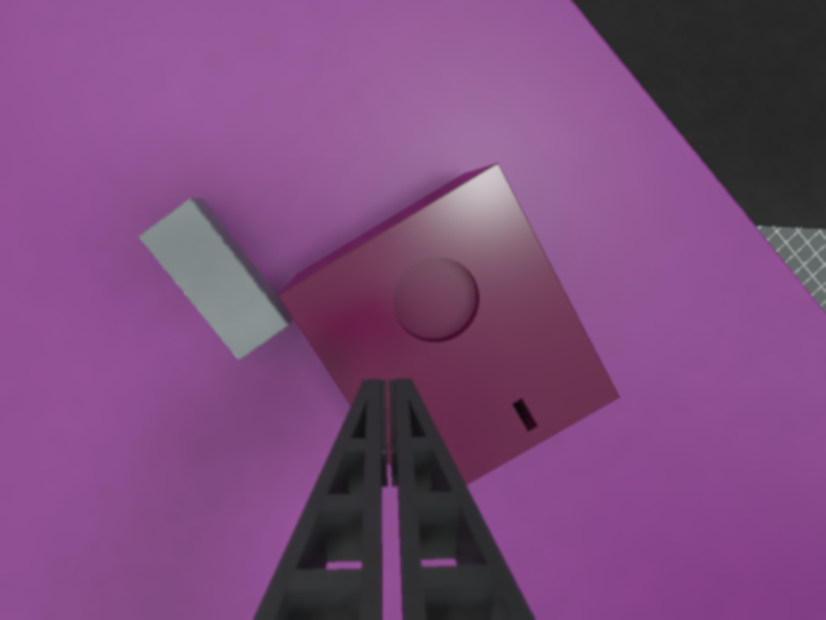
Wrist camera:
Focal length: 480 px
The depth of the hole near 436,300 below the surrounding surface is 0.7 cm.
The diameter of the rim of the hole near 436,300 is 3.5 cm.
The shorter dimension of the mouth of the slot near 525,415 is 0.5 cm.
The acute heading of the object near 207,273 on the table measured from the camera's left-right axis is 56 degrees.
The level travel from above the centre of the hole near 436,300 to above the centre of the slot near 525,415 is 6.3 cm.
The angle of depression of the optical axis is 76 degrees.
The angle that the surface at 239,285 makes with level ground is 0 degrees.
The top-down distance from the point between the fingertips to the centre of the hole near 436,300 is 2.7 cm.
